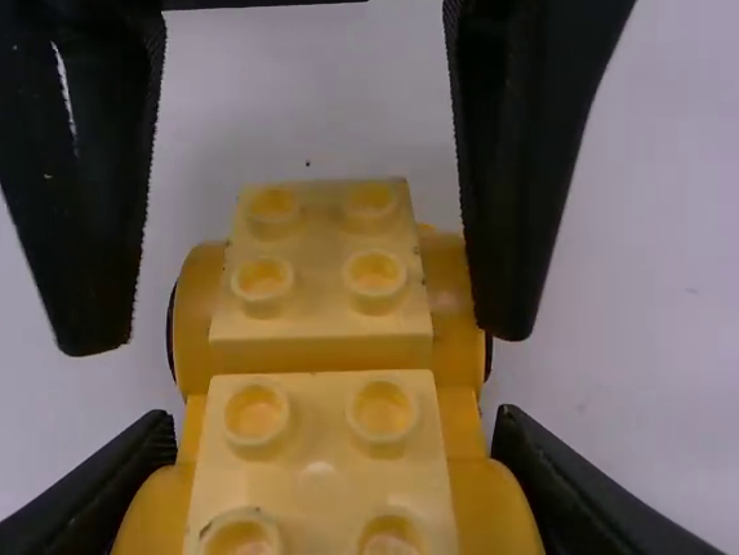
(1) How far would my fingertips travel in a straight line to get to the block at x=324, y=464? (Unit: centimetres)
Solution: Roughly 3.4 cm.
